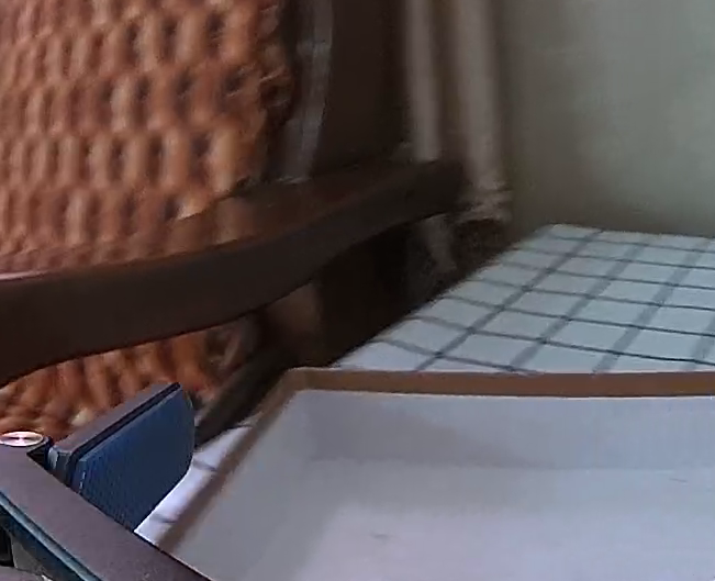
Seen from the camera, of point (236, 149) and point (71, 500) the further one is point (236, 149).
Looking through the camera, point (41, 131) is about 818 mm away.
The scene depth at point (140, 490) is 121 mm.
